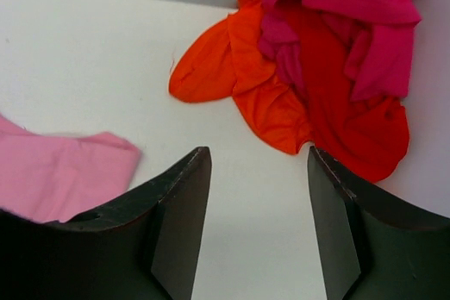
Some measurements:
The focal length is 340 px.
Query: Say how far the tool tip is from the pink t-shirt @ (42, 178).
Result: Measured from the fingertips, the pink t-shirt @ (42, 178) is 14.1 inches away.
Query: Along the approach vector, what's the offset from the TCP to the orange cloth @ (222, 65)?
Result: In the gripper's forward direction, the gap from the tips to the orange cloth @ (222, 65) measures 12.2 inches.
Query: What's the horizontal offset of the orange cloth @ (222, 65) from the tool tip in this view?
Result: Relative to the jaws, the side-to-side position of the orange cloth @ (222, 65) is 2.2 inches to the left.
